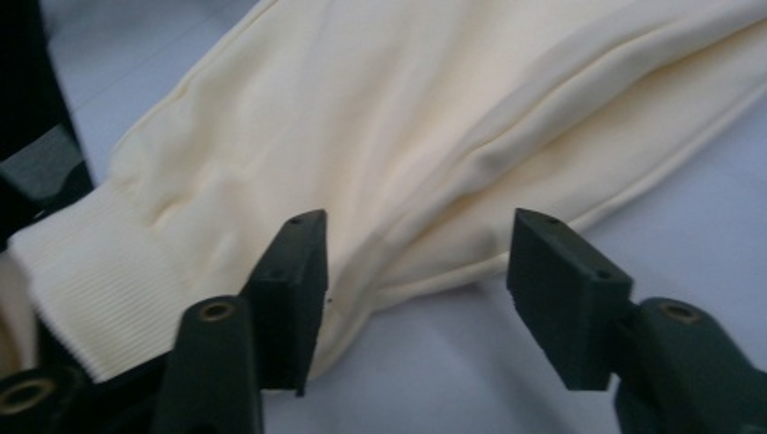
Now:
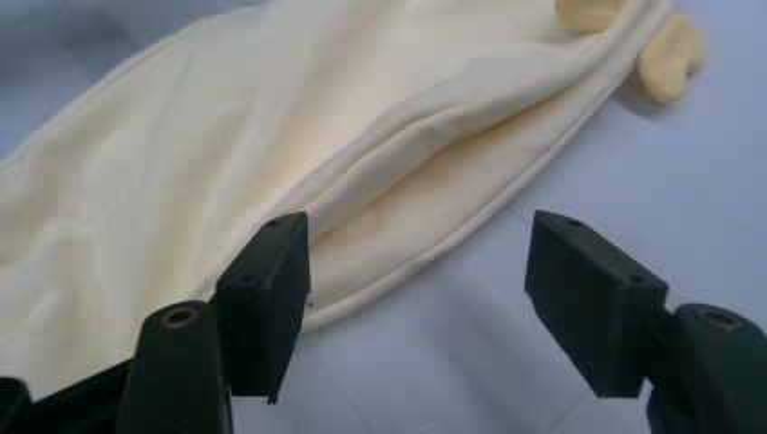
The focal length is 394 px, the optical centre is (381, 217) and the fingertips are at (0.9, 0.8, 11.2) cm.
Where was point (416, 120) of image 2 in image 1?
[618, 44]
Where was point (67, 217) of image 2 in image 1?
[226, 159]
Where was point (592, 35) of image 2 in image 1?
out of view
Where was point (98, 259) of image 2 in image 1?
[261, 201]
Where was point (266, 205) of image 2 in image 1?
[429, 139]
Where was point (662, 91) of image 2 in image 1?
out of view
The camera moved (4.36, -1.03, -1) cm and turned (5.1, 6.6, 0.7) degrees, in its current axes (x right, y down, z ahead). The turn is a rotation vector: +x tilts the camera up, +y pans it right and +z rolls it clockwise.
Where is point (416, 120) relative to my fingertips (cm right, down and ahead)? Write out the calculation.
Match in image 1: (618, 44)
Lens distortion: small
Without the rotation = (618, 44) rotated by (-5.1, -6.6, -0.7) degrees = (552, 91)
Shift in x = 552 − 416 = 136 px
Pixels from centre = 552 − 381 = 171 px
Depth = (focal length × move right − pixels from centre × move ahead) ÷ shift = (394 × 4.36 − 171 × (-1)) ÷ 136 = (1717.84 − (-171)) ÷ 136 = 1888.84 ÷ 136 = 13.9 cm
Right of the camera = (x − centre x) × depth ÷ focal length = (416 − 381) × 13.9 ÷ 394 = 1.2 cm
Down from the camera = (y − centre y) × depth ÷ focal length = (120 − 217) × 13.9 ÷ 394 = -3.4 cm
From the fingertips = (right, down, depth) − fingertips = (1.2, -3.4, 13.9) − (0.9, 0.8, 11.2) = (0.3, -4.2, 2.7) cm
If I closed now, would that point be between the fingertips? no
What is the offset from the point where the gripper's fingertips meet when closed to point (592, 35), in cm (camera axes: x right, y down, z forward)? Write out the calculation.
Match in image 1: out of view, so can't triangulate
Depth by eye ≈ 16.2 cm
Right of the camera ≈ 8.8 cm
Down from the camera ≈ -7.6 cm
From the fingertips = (right, down, depth) − fingertips = (8.8, -7.6, 16.2) − (0.9, 0.8, 11.2) = (7.9, -8.4, 5.0) cm
If I closed now, would that point be between the fingertips? no
